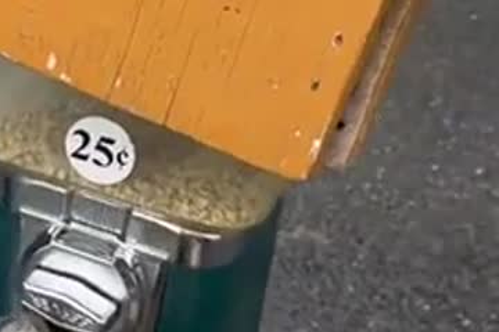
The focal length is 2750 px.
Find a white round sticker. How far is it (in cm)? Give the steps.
Pixel: (100, 151)
Endpoints: (71, 126), (128, 174)
Size in pixels = sqrt((128 - 71)^2 + (174 - 126)^2) = 75 px
Actual size: about 4.3 cm
Distance from the camera = focal length * actual size / size in pixels = 2750 * 4.3 / 75 = 157.7 cm
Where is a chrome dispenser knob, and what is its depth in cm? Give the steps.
Pixel: (83, 287)
Endpoints: (28, 262), (139, 311)
Size in pixels = sqrt((139 - 28)^2 + (311 - 262)^2) = 121 px
Actual size: about 7.2 cm
Distance from the camera = focal length * actual size / size in pixels = 2750 * 7.2 / 121 = 163.6 cm
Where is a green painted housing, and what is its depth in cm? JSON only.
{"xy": [182, 327], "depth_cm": 172.9}
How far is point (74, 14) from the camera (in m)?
1.450
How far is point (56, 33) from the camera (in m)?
1.457
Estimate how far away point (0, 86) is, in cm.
162.6
